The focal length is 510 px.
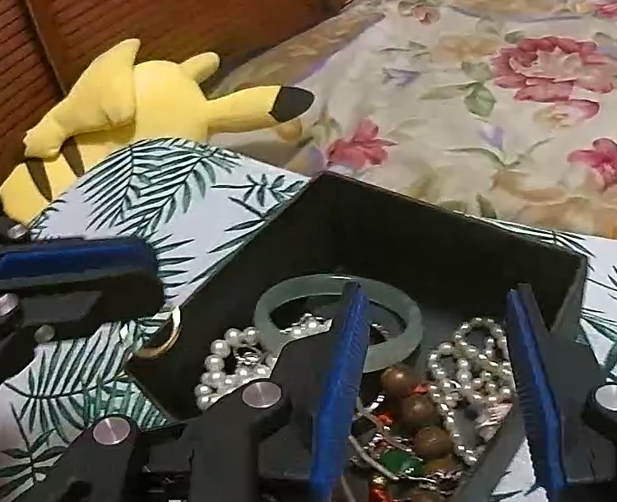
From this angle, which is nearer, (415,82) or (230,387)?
(230,387)

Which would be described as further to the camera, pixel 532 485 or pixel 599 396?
pixel 532 485

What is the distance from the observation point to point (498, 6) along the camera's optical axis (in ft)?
3.531

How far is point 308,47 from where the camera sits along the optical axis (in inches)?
41.09

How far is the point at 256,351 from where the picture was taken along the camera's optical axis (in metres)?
0.211

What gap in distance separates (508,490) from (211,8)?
1.131 meters

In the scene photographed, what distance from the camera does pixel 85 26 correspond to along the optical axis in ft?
2.809

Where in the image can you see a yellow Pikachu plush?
(145,106)

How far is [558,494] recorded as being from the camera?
64 mm

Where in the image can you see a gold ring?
[165,341]

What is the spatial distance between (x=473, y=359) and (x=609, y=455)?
132 millimetres

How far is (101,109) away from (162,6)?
1.445 feet

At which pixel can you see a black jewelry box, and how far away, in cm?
[441,234], 19.8 cm

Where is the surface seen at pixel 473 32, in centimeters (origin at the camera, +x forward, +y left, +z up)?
(102.8, -36.2, 49.5)

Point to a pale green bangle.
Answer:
(309, 293)

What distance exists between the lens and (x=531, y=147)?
69.5cm

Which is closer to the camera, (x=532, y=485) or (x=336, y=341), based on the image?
(x=336, y=341)

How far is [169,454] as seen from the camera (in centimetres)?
8.1

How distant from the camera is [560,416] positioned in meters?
0.072

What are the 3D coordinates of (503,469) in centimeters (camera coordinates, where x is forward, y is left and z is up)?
(15.7, -6.3, -7.9)

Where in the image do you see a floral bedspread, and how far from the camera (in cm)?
(605, 114), 70.8 cm

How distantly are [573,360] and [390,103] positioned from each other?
0.855 metres
